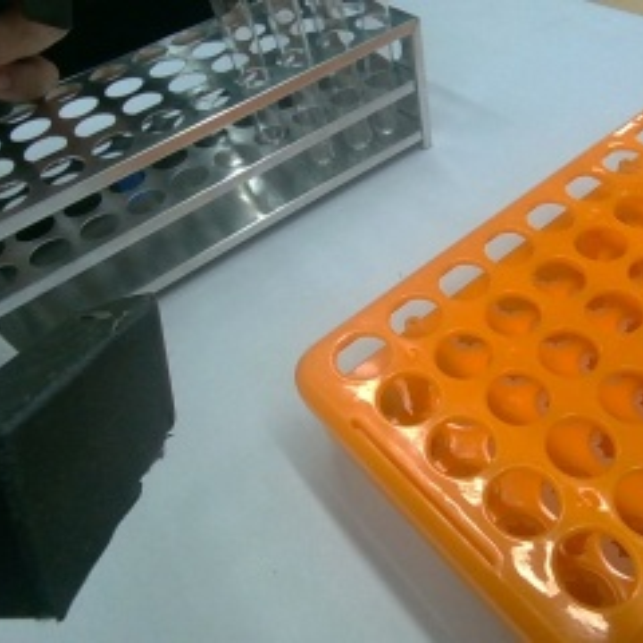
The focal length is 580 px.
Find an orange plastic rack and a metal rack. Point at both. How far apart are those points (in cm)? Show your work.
Orange plastic rack: pixel (505, 387), depth ≈ 17.4 cm
Metal rack: pixel (89, 180), depth ≈ 23.2 cm
Difference across the image ≈ 17.2 cm
Depth difference = 23.2 - 17.4 = 5.8 cm
Total distance = √(difference across the image² + depth difference²) = √(17.2² + 5.8²) = 18.2 cm
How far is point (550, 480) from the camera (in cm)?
15.1
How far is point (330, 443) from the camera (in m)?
0.222
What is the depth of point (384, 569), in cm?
18.9
